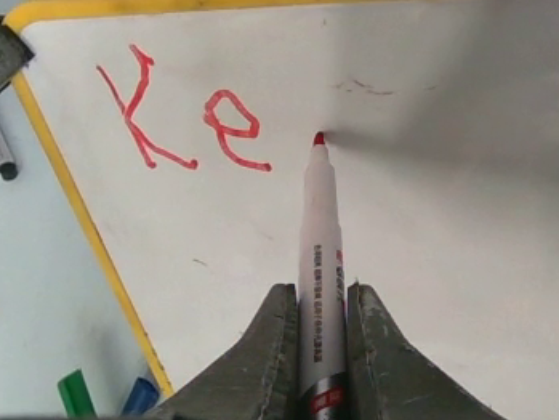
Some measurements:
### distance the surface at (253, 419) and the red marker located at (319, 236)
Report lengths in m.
0.080

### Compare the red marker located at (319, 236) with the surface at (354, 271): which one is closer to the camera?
red marker located at (319, 236)

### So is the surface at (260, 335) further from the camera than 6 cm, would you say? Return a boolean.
True

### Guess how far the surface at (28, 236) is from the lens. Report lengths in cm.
42.2

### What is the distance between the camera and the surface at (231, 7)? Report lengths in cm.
17.2

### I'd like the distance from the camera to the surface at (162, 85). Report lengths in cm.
19.5

